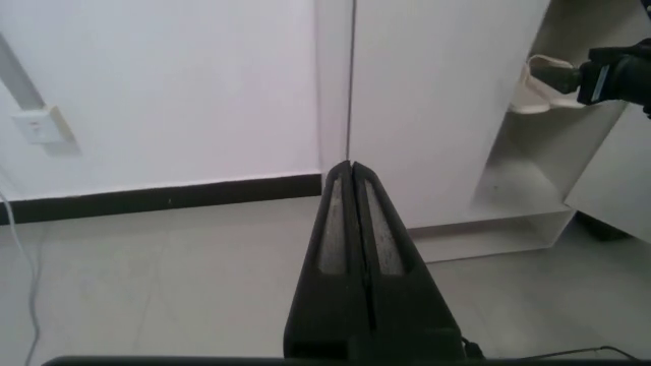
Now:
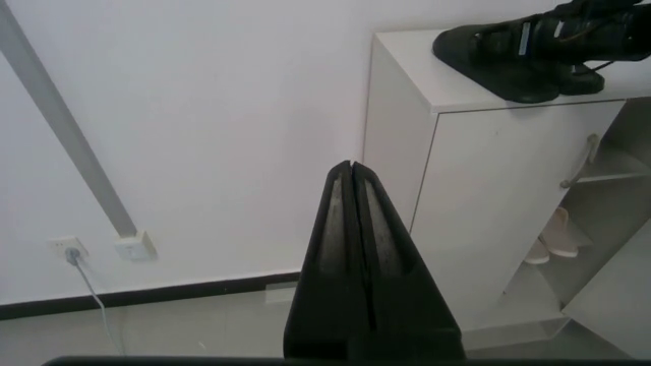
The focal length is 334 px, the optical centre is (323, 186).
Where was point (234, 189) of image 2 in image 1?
[160, 43]
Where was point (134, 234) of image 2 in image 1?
[41, 106]
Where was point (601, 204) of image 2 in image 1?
[607, 44]
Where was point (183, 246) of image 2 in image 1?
[108, 132]
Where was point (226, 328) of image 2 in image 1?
[165, 243]
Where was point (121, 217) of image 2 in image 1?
[19, 77]
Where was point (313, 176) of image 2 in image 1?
[256, 28]
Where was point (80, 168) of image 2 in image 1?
out of view
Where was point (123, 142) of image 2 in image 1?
out of view
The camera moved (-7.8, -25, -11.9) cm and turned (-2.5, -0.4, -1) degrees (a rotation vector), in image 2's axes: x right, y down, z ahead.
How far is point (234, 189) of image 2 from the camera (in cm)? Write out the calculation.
Match in image 1: (160, 43)
Lens distortion: small
Without the rotation = (160, 43) rotated by (2.5, 0.4, 1) degrees = (162, 23)
Disparity in y = 23 - 189 = -166 px
Pixels from centre = 23 - 186 = -163 px
Depth = (focal length * move down - pixels from centre * move ahead) / disparity = (334 * (-25) - (-163) * (-11.9)) / (-166) = (-8350 - 1939.7) / (-166) = -10289.7 / (-166) = 62.0 cm
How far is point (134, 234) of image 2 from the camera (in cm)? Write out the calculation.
Match in image 1: (41, 106)
Lens distortion: small
Without the rotation = (41, 106) rotated by (2.5, 0.4, 1) degrees = (43, 86)
Disparity in y = 86 - 234 = -148 px
Pixels from centre = 86 - 186 = -100 px
Depth = (focal length * move down - pixels from centre * move ahead) / disparity = (334 * (-25) - (-100) * (-11.9)) / (-148) = (-8350 - 1190) / (-148) = -9540 / (-148) = 64.5 cm
